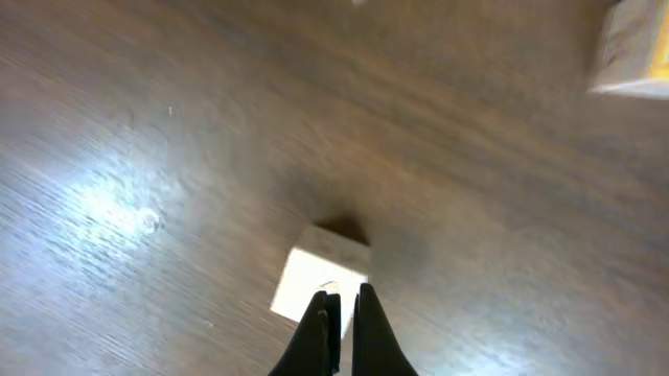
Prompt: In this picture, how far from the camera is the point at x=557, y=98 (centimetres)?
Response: 13.2 centimetres

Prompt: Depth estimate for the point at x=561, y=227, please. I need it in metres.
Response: 0.140 metres

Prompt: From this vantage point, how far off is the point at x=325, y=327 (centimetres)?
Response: 7.6 centimetres

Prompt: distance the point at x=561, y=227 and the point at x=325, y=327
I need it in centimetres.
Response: 11.7 centimetres

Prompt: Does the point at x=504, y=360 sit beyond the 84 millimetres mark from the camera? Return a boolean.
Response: True

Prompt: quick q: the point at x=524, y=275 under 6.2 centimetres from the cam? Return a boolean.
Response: False

